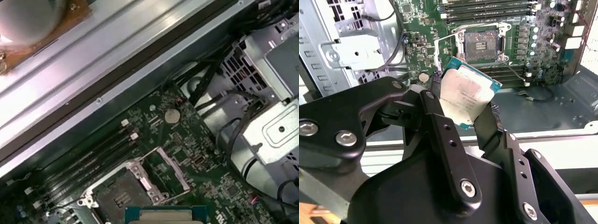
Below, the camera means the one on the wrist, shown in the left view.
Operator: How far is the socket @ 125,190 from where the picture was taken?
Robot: 0.362 m
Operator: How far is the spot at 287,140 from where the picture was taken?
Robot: 0.289 m
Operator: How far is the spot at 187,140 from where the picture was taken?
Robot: 0.371 m
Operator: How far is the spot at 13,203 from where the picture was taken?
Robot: 0.363 m
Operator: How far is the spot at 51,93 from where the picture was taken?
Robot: 0.404 m
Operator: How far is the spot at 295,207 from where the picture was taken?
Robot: 0.339 m
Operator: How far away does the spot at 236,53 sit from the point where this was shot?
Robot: 0.323 m
